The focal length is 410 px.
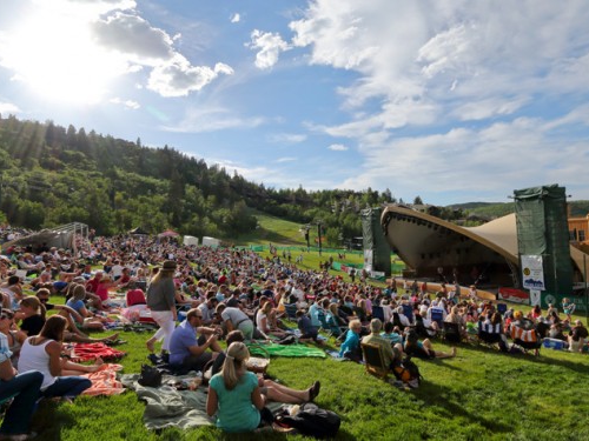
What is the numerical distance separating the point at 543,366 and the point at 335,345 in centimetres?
455

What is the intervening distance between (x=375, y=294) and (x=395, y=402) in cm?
1183

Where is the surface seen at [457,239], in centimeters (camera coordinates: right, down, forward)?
(1559, 181, 3791)

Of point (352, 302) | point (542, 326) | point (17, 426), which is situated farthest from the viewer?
point (352, 302)

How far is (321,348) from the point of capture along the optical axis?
918cm

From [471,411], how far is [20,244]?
82.9ft

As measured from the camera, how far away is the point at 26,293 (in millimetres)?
11818

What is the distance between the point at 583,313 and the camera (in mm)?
20617

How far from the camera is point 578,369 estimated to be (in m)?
8.42

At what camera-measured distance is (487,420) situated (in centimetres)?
552

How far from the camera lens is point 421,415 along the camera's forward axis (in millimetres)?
5490

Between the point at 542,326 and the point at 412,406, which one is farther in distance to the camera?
the point at 542,326

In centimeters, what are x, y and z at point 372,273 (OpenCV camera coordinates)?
(724, 487, 3691)

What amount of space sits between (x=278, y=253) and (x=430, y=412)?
166ft

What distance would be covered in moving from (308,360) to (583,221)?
51.4m

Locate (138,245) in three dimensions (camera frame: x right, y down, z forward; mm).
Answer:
(-14494, 2331, 39065)

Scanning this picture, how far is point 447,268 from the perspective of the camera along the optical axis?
39043mm

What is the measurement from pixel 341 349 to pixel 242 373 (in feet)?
15.0

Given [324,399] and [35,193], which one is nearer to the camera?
[324,399]

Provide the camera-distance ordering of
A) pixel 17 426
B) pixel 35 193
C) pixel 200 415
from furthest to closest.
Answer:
pixel 35 193
pixel 200 415
pixel 17 426

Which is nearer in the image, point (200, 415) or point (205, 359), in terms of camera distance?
point (200, 415)

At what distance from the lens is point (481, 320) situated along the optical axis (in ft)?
34.3

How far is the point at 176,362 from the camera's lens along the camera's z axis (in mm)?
6174
